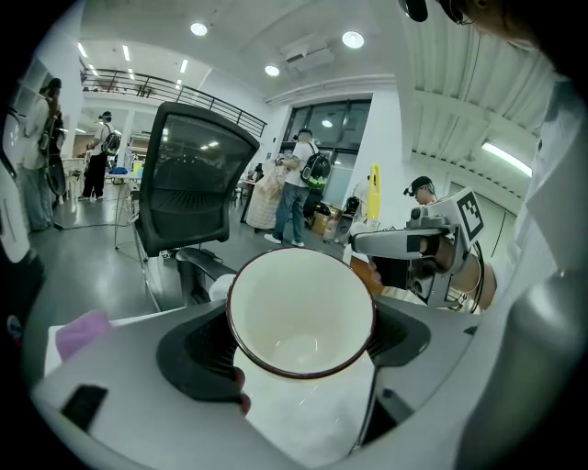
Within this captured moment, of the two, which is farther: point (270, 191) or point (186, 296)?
point (270, 191)

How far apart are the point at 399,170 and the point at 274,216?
2976 mm

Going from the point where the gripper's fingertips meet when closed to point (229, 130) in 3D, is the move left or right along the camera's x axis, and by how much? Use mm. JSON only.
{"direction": "left", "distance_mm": 265}

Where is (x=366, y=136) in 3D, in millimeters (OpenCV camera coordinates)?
(1869, -2502, 2948)

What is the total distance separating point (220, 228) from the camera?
28.41 inches

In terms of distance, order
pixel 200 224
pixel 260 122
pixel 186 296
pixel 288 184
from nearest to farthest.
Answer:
pixel 186 296 < pixel 200 224 < pixel 288 184 < pixel 260 122

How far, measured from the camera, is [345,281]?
8.0 cm

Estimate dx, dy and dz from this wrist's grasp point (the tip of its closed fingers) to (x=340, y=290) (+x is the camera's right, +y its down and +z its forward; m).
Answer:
(0.020, -0.017, -0.031)

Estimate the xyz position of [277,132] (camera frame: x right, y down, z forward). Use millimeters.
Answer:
(-659, -3970, 4803)

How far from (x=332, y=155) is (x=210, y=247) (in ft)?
13.945

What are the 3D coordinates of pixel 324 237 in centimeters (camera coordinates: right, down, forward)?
(68.0, 12.1, 305.2)

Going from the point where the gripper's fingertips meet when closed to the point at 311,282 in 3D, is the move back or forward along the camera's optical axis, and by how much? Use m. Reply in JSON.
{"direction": "back", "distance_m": 0.028}

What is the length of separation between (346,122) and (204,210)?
499.0 centimetres

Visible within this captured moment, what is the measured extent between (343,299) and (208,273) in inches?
5.98

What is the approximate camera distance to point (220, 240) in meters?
0.759

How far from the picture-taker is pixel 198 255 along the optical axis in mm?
173

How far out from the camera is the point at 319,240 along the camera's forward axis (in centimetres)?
269.5

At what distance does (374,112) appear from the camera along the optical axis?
8.809ft

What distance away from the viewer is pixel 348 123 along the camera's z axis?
3567 mm

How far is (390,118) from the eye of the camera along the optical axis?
2.469 metres

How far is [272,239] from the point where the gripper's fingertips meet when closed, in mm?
1899

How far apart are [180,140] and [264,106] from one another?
6524 millimetres

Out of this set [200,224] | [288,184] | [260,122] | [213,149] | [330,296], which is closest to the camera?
[330,296]

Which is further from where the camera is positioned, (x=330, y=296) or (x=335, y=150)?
(x=335, y=150)

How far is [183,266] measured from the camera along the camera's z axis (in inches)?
6.29

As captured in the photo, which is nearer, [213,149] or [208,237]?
[213,149]

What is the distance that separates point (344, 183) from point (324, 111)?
286.5 cm
